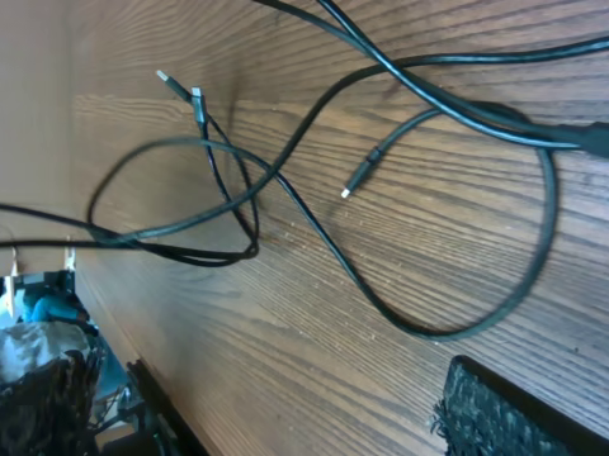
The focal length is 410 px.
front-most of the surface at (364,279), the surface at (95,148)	the surface at (364,279)
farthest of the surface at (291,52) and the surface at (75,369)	the surface at (291,52)
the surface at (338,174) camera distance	10.5 inches
